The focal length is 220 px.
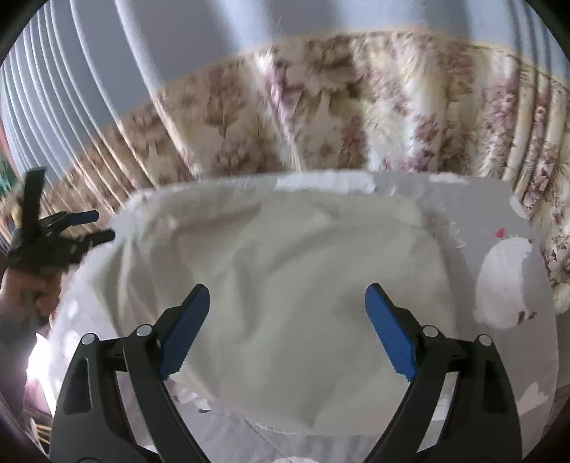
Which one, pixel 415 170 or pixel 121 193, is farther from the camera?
pixel 121 193

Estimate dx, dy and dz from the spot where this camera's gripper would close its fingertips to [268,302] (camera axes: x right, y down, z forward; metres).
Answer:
(-0.019, 0.041, 0.094)

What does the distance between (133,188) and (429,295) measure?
864mm

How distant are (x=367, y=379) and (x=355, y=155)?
1.534 ft

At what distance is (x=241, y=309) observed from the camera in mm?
223

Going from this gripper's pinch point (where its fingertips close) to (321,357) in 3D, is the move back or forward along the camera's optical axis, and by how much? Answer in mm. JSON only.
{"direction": "forward", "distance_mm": 55}

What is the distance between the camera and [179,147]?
438 mm

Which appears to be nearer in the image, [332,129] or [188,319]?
[188,319]

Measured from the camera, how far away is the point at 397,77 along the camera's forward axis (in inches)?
10.78

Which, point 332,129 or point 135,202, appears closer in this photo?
point 332,129

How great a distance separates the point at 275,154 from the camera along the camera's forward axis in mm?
553

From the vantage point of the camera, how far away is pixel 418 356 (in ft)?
0.197

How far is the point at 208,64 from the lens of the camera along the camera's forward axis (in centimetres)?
34.4

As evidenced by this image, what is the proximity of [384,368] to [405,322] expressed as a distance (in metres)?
0.130

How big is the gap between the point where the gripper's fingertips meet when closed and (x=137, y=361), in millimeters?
93

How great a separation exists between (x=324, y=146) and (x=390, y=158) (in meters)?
0.148

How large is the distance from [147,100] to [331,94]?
0.478m

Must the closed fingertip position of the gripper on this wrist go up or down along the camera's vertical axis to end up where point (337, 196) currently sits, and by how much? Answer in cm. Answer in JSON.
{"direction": "up", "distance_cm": 8.3}

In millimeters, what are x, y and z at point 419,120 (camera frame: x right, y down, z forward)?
(236, -192, 301)

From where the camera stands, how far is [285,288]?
23.0 centimetres

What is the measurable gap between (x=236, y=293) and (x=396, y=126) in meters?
0.401

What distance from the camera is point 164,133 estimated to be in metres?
0.525

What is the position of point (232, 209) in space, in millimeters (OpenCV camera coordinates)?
(-82, -31, 335)

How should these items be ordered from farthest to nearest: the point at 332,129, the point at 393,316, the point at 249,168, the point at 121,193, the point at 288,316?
1. the point at 121,193
2. the point at 249,168
3. the point at 332,129
4. the point at 288,316
5. the point at 393,316

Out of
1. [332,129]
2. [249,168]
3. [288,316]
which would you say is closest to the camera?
[288,316]

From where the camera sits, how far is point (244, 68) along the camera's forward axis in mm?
364

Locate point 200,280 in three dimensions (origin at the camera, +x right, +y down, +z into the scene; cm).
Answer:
(-11.1, 6.7, 26.8)
